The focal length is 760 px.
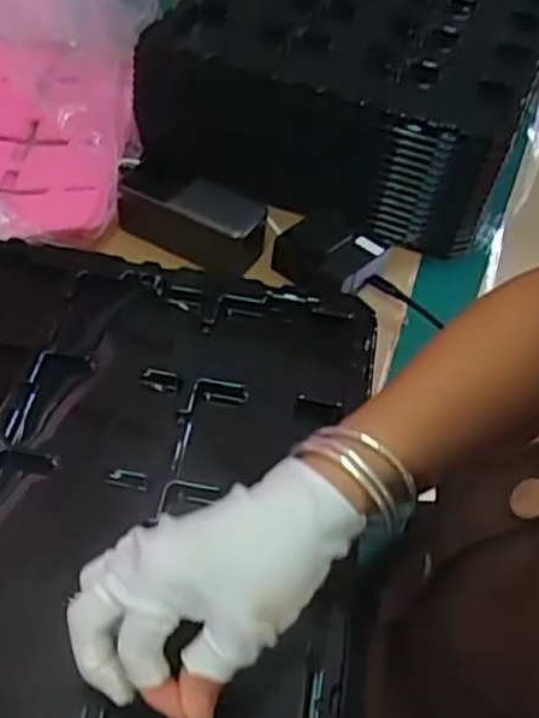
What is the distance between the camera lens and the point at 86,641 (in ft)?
1.09

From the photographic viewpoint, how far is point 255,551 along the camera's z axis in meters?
0.32

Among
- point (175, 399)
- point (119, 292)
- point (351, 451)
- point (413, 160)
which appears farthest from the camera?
point (413, 160)

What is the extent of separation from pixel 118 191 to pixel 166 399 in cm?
26.0

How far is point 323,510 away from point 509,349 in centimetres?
14.2

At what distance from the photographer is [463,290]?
0.78 meters

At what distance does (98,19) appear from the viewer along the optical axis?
2.717 ft

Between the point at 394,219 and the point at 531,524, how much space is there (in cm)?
45.7

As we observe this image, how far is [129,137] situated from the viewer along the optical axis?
76.2 centimetres

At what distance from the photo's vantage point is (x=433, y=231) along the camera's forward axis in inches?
27.80

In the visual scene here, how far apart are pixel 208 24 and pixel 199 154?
11.8cm

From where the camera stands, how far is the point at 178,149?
29.43 inches

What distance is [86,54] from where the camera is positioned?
772mm

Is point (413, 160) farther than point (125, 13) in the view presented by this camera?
No

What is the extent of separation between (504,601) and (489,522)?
33 mm

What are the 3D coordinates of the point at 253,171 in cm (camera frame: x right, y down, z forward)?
(-1.9, -17.7, 74.9)

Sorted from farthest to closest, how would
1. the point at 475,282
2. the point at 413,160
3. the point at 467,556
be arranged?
the point at 475,282 → the point at 413,160 → the point at 467,556

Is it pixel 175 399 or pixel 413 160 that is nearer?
pixel 175 399

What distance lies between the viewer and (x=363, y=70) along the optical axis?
743 millimetres

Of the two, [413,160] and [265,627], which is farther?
[413,160]

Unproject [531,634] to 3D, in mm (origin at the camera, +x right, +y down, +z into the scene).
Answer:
(97, 104, 285)

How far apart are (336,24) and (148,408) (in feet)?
1.58

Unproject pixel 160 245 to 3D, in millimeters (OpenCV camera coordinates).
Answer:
(-101, -100, 690)
